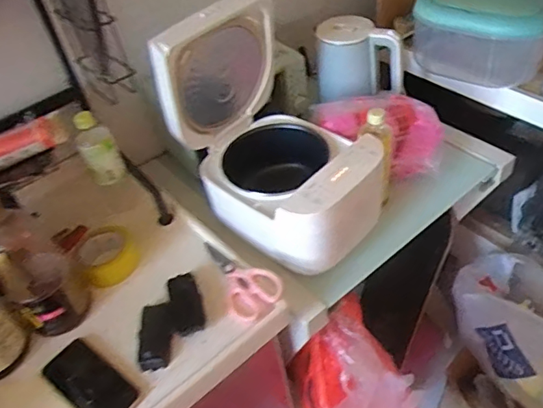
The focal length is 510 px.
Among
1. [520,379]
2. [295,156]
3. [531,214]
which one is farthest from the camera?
[531,214]

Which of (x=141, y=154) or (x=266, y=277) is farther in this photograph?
(x=141, y=154)

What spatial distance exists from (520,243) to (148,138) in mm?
944

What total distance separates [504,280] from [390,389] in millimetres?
448

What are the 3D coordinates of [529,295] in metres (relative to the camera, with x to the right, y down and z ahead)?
(0.641, 0.227, 1.267)

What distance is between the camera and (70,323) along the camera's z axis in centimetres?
78.2

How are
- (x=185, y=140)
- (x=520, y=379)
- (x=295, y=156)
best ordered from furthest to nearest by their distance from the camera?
(x=520, y=379) → (x=295, y=156) → (x=185, y=140)

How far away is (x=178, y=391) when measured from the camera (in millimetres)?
717

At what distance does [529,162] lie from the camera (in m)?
1.242

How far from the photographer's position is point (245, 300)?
80.1cm

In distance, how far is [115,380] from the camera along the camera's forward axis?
1.110 meters

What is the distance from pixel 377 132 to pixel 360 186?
0.136 metres

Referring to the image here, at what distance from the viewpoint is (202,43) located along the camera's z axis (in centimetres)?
79.2

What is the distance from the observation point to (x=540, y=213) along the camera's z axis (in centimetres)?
126.7

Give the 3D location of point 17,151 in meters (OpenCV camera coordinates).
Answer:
(-0.393, -0.082, 0.790)

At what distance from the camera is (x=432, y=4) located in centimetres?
104.2

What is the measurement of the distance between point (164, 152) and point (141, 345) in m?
0.545

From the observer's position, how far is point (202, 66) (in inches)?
32.40

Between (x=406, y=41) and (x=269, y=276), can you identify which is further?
(x=406, y=41)

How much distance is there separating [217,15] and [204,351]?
0.516 m

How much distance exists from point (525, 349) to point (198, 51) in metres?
0.919

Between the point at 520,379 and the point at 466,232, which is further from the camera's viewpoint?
the point at 466,232

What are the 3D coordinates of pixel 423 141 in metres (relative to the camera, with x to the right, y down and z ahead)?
(0.292, -0.119, 0.978)
